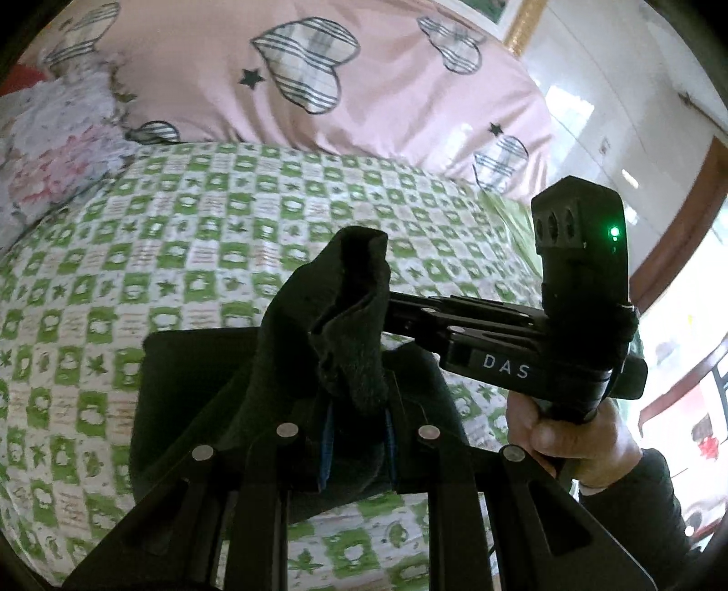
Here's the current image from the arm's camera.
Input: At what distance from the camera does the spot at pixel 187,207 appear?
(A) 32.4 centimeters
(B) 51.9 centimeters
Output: A
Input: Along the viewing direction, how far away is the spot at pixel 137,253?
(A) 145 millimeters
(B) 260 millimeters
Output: B
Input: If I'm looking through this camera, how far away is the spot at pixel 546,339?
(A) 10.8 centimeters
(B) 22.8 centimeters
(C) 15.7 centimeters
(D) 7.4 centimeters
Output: A
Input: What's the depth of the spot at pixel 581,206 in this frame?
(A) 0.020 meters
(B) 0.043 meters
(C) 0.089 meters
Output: C
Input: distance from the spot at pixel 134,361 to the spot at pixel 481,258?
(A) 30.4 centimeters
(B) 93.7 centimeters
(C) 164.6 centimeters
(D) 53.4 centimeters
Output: D
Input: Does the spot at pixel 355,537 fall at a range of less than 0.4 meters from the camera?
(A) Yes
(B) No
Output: A
